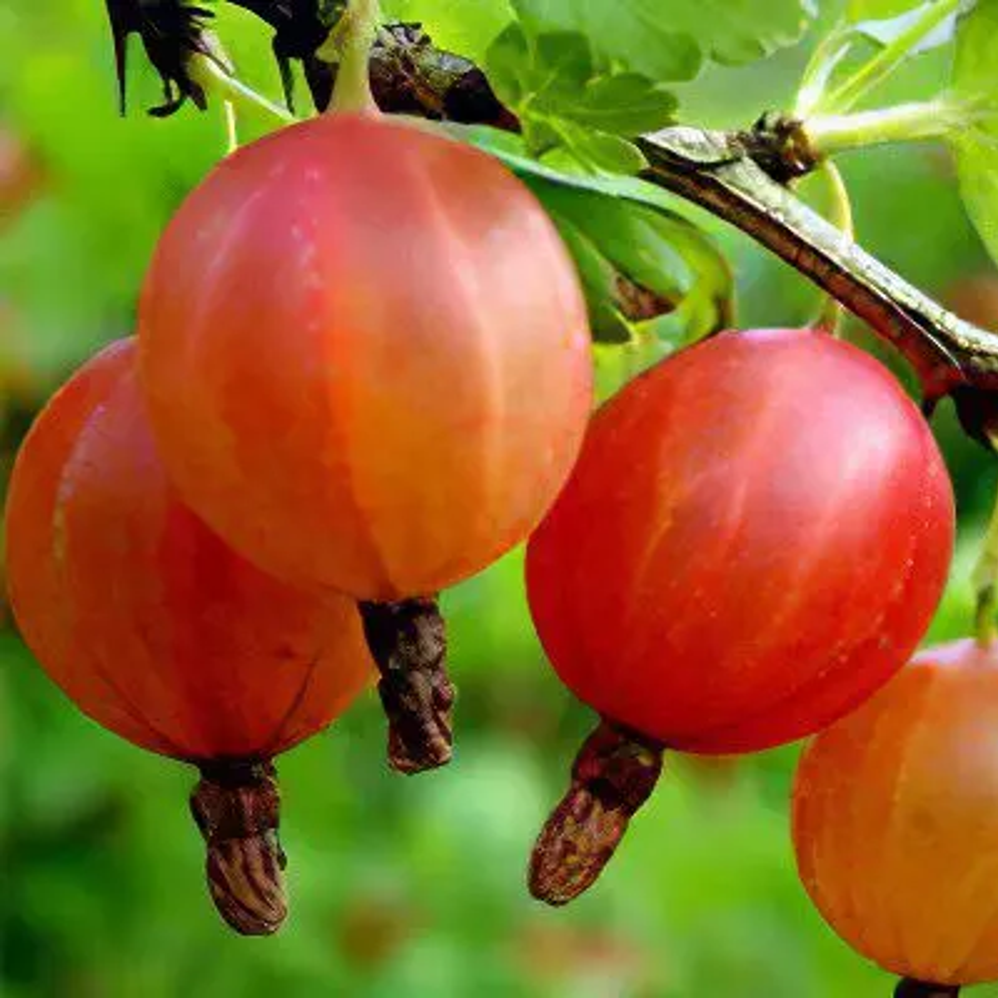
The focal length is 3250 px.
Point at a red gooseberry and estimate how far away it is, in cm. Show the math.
Location: (370, 373)
Opposite edges: (320, 118), (440, 762)
Size in the image = sqrt((440 - 320)**2 + (762 - 118)**2) = 655 px
Actual size ~ 2.3 cm
Distance from the camera = focal length * actual size / size in the image = 3250 * 2.3 / 655 = 11.4 cm
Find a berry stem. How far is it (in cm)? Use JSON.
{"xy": [996, 545], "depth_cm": 16.1}
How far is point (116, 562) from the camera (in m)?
0.129
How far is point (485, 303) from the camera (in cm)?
11.6
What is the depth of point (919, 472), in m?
0.134
